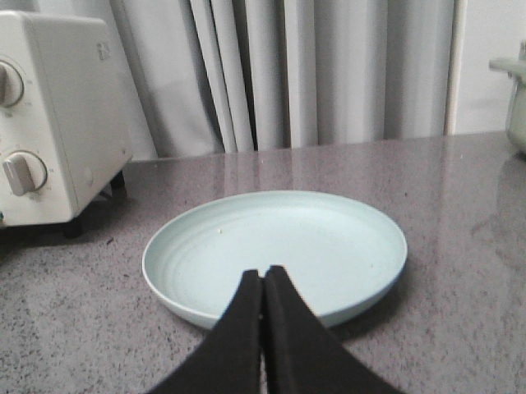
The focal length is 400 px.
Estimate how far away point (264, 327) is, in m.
0.087
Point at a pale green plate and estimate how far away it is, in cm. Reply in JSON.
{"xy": [342, 252], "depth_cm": 33.2}
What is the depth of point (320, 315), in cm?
22.5
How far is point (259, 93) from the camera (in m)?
0.655
